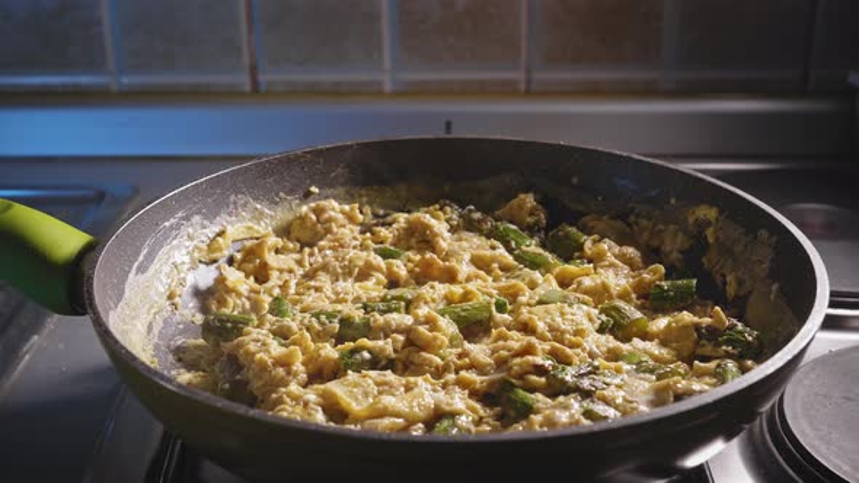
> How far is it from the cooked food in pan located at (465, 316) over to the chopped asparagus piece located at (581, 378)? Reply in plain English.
Straight-line distance, the cooked food in pan located at (465, 316) to the chopped asparagus piece located at (581, 378): 6.7 cm.
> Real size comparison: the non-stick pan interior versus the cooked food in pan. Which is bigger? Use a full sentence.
In the comparison of the non-stick pan interior and the cooked food in pan, the larger is the non-stick pan interior.
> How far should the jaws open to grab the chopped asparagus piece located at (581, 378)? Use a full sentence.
The chopped asparagus piece located at (581, 378) has a width of 1.1 cm.
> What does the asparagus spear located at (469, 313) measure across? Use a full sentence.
To fit around the asparagus spear located at (469, 313), the fingers should spread 0.9 cm.
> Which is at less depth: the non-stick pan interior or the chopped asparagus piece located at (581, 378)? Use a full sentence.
Looking at the non-stick pan interior and the chopped asparagus piece located at (581, 378), what sits nearer the lens is the chopped asparagus piece.
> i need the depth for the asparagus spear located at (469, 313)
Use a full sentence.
From the viewpoint of this photo, the asparagus spear located at (469, 313) is 51.9 cm away.
